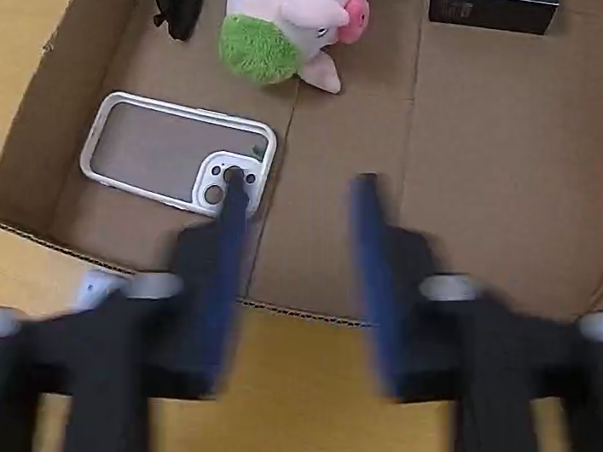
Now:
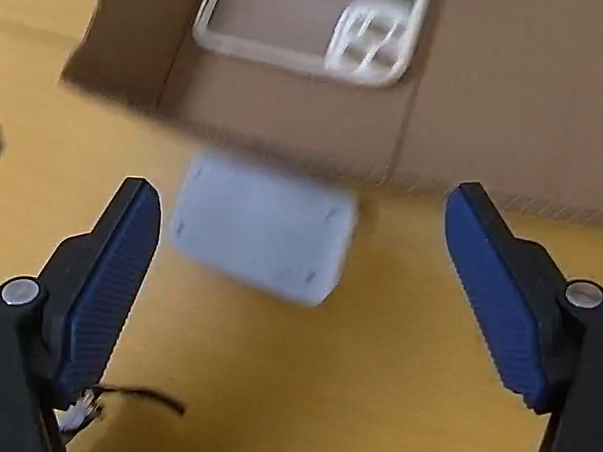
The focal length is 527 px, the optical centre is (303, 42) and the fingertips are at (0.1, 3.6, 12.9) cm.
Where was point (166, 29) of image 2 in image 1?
[55, 168]
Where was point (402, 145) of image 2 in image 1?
[253, 274]
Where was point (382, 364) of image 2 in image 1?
[254, 444]
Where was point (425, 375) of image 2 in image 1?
[291, 451]
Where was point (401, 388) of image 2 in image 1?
out of view
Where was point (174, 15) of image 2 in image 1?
[61, 155]
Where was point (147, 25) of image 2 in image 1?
[39, 165]
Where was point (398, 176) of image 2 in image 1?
[251, 299]
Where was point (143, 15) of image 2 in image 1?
[36, 158]
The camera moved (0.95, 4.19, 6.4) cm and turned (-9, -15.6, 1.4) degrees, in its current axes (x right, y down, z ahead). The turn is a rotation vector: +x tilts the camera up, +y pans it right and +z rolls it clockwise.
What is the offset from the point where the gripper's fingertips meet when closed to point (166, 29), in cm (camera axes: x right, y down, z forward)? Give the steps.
Match in image 1: (55, 168)
Lens distortion: too large to triangulate
Estimated depth ≈ 33.5 cm
Right of the camera ≈ -8.9 cm
Down from the camera ≈ -0.9 cm
Offset = (right, down, depth) − fingertips = (-8.9, -0.9, 33.5) − (0.1, 3.6, 12.9) = (-9.0, -4.5, 20.6) cm
Between the fingers? no
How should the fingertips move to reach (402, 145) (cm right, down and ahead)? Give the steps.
Match in image 1: (253, 274)
Lens distortion: too large to triangulate
Estimated depth ≈ 26.4 cm
Right of the camera ≈ 5.1 cm
Down from the camera ≈ 5.3 cm
Offset = (right, down, depth) − fingertips = (5.1, 5.3, 26.4) − (0.1, 3.6, 12.9) = (5.0, 1.7, 13.5) cm
Between the fingers? no
